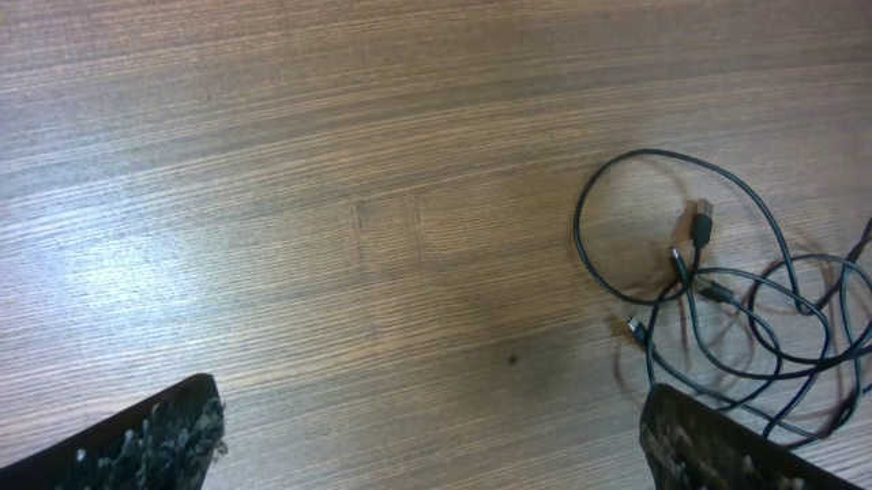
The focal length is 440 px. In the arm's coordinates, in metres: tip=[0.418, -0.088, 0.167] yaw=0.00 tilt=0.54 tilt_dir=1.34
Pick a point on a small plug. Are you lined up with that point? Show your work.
Small plug: at (701, 226)
Where the gripper would land: (393, 320)
Error right in the image ≈ 0.209 m
Error up in the image ≈ 0.065 m
Image right, in the arm's axes = (cos(yaw), sin(yaw)) = (cos(0.00), sin(0.00)) = (1.000, 0.000)
Image up, in the arm's axes = (-sin(yaw), cos(yaw)) = (0.000, 1.000)
Move = error right × image right + error up × image up = 0.209 × (1.000, 0.000) + 0.065 × (0.000, 1.000) = (0.209, 0.065) m
Target = tip + move = (0.418, -0.088) + (0.209, 0.065) = (0.627, -0.023) m
Distance to move = √(0.209² + 0.065²) = 0.219 m
Lined up (within 0.02 m)? 0.219 ≥ 0.02, so no
